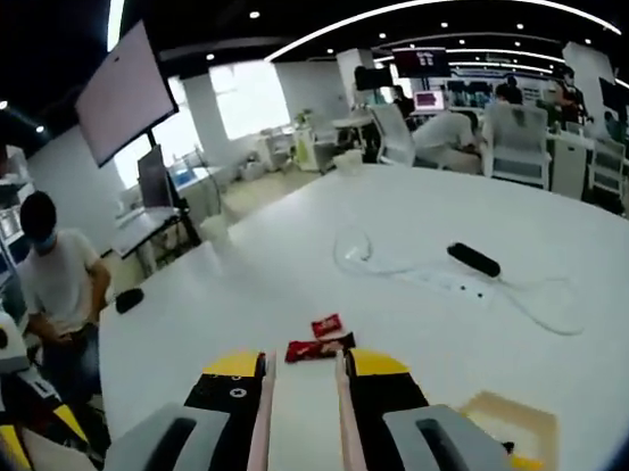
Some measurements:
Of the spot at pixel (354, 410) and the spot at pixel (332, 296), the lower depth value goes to the spot at pixel (354, 410).
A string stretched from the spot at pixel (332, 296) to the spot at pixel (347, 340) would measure 0.11 m.
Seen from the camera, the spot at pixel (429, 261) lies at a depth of 0.42 m.
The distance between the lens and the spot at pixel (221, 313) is 0.42 m.
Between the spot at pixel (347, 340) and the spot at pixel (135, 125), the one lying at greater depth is the spot at pixel (135, 125).
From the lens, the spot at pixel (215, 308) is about 0.43 m away.
